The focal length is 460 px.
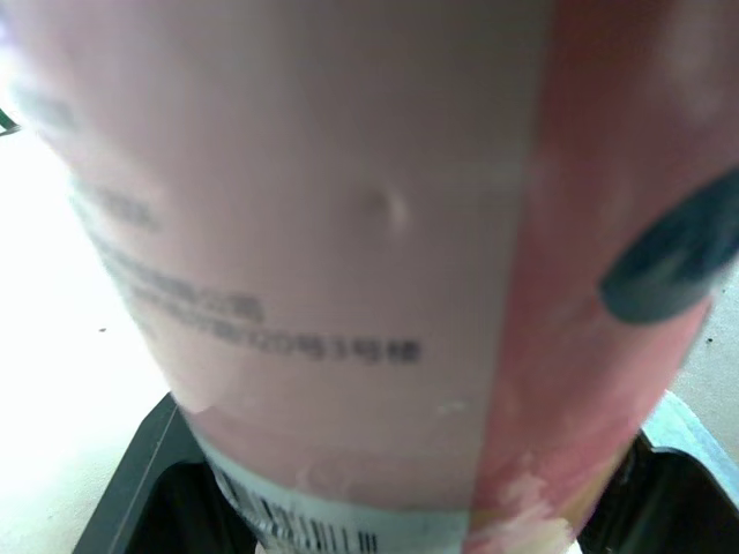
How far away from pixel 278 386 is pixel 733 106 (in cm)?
5.5

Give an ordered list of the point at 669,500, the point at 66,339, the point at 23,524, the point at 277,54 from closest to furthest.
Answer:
the point at 277,54 → the point at 669,500 → the point at 23,524 → the point at 66,339

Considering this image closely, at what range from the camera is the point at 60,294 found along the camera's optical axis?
5.47 inches

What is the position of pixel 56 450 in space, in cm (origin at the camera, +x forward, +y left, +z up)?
(10.0, 7.0, -3.9)

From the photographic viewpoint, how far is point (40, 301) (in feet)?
0.448

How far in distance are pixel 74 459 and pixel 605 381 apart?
10.7 cm

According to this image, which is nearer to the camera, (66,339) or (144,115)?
(144,115)

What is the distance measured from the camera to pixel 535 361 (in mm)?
49

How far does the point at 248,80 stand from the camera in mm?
36

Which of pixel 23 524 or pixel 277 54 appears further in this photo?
pixel 23 524

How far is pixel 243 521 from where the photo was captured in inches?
2.60

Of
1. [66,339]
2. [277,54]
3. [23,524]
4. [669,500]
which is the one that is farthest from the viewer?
[66,339]

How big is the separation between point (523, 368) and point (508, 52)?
0.102ft

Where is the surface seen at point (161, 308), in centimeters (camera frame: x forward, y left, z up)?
(5.0, 2.3, -0.4)

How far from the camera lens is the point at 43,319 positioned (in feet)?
0.430

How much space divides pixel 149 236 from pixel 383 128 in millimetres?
26

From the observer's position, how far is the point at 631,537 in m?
0.065

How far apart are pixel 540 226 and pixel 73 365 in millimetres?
125

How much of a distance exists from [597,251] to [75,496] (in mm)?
107

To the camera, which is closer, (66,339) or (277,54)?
(277,54)

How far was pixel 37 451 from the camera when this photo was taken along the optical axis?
100mm

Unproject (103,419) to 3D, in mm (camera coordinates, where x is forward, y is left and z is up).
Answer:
(106, 63, -34)

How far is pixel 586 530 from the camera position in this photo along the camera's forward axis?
68 mm
